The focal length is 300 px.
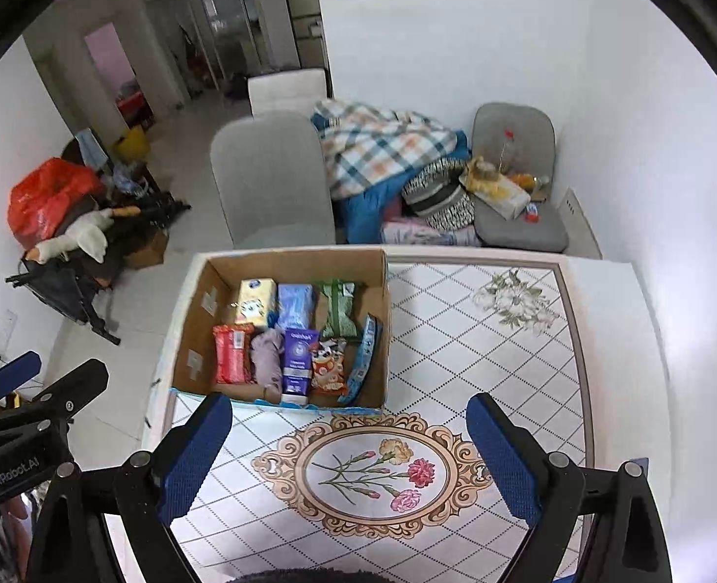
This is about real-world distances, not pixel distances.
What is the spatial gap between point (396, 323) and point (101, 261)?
5.242 feet

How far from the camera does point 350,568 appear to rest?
0.313 meters

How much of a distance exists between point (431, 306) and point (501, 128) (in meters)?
0.902

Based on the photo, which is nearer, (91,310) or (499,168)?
(499,168)

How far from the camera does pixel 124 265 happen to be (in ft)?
5.443

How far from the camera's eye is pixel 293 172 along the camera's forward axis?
0.885m

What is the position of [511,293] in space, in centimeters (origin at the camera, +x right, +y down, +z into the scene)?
(30.2, 0.0, 54.5)

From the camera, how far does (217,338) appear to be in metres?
0.474

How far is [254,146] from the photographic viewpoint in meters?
0.816

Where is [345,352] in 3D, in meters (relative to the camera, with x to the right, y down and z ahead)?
(-0.022, 0.102, 0.499)

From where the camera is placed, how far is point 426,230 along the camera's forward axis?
1.111 m

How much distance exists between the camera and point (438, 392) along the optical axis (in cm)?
45.9

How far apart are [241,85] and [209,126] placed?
2.512 ft

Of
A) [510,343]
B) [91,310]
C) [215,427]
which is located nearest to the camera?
[215,427]

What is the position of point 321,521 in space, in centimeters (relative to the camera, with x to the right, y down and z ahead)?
(-5.4, 34.8, 36.0)

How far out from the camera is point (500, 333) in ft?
1.650

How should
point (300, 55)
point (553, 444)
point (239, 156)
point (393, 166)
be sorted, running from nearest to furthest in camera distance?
point (553, 444), point (239, 156), point (393, 166), point (300, 55)

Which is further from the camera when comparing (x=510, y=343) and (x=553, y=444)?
(x=510, y=343)

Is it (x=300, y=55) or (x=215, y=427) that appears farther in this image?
(x=300, y=55)

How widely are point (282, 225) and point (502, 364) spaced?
2.785 feet

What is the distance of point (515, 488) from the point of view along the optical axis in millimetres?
68

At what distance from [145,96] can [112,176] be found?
2.789 metres

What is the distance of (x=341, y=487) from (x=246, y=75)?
417.0 centimetres
